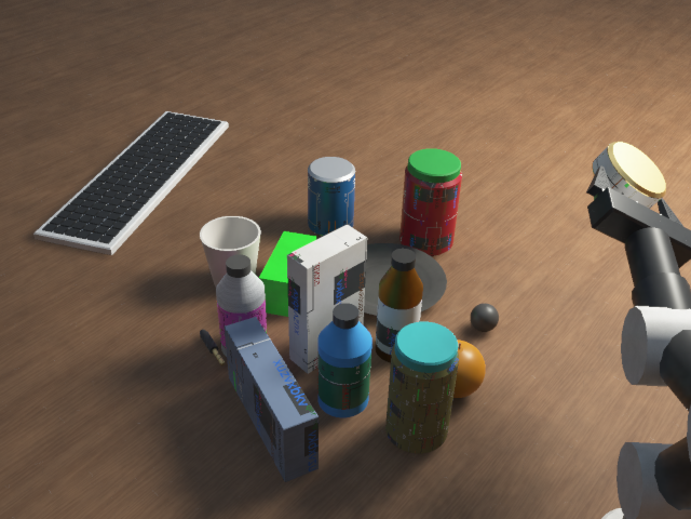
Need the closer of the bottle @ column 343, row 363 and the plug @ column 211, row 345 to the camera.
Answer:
bottle
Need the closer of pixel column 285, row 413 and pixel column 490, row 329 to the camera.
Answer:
pixel column 285, row 413
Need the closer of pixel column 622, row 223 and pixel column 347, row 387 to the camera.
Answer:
pixel column 622, row 223
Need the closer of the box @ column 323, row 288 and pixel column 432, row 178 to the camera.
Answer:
box @ column 323, row 288
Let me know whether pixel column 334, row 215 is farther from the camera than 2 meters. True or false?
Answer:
False.
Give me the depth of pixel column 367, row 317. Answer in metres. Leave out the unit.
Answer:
1.10
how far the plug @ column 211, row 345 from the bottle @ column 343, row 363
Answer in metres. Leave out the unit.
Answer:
0.22
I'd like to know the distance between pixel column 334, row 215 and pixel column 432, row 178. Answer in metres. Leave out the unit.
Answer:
0.18
